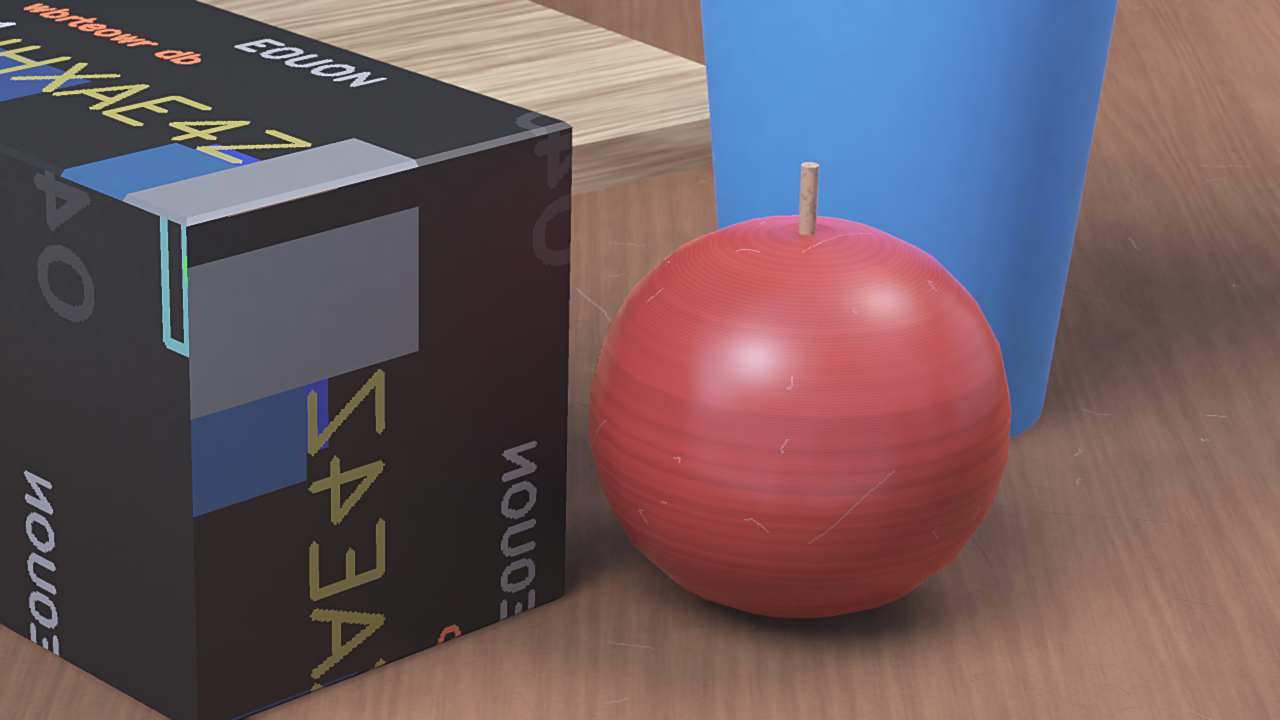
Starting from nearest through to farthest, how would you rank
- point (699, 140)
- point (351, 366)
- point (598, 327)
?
point (351, 366)
point (598, 327)
point (699, 140)

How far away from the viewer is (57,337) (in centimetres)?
46.7

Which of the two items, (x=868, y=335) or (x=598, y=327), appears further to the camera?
(x=598, y=327)

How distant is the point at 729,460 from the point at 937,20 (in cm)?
9.2

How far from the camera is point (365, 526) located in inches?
18.75

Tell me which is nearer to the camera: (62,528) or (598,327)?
(62,528)

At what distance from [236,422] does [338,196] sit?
0.108 feet

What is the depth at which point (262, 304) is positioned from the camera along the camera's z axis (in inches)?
17.79

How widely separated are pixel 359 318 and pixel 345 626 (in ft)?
0.15

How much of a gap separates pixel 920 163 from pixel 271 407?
13.1cm

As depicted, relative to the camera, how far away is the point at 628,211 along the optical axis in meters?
0.68

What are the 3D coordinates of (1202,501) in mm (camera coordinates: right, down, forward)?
(90, 23, 550)

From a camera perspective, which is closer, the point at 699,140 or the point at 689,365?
the point at 689,365

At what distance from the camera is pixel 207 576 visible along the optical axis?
0.46 metres

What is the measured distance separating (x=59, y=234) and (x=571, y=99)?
0.872 feet

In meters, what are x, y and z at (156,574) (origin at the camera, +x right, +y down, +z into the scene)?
(-0.065, 0.029, 0.463)

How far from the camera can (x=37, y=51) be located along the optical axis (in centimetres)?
51.0

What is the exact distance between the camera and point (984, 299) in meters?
0.56

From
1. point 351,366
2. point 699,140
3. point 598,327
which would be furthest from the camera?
point 699,140

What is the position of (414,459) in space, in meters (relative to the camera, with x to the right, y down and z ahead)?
(-0.031, 0.014, 0.479)

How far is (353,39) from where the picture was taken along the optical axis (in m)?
0.76

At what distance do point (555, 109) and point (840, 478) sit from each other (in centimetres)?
24.8

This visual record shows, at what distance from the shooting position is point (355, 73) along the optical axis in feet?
1.65
